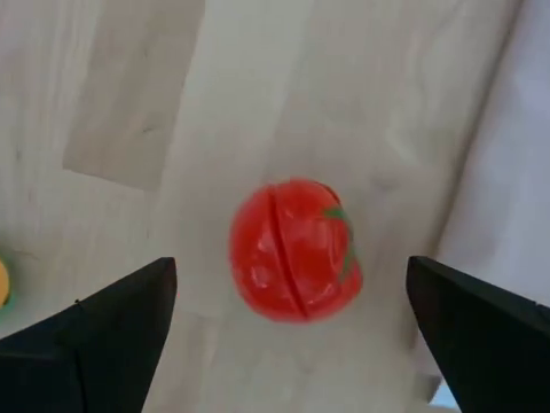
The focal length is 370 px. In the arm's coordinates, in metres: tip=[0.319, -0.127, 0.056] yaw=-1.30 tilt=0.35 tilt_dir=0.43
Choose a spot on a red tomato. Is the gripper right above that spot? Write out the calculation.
Red tomato: at (296, 264)
Where the gripper would land: (289, 263)
Gap right in the picture ≈ 0.002 m
Gap up in the picture ≈ -0.001 m
Picture right, in the arm's axes = (cos(yaw), sin(yaw)) = (cos(-1.30), sin(-1.30)) = (0.267, -0.964)
Picture up, in the arm's axes = (-sin(yaw), cos(yaw)) = (0.964, 0.267)
Move = gap right × picture right + gap up × picture up = 0.002 × (0.267, -0.964) + (-0.001) × (0.964, 0.267) = (0.000, -0.002) m
Target = tip + move = (0.319, -0.127) + (0.000, -0.002) = (0.319, -0.129) m
Length of the move = √(0.000² + (-0.002)²) = 0.002 m
Lined up (within 0.02 m)? 0.002 < 0.02, so yes
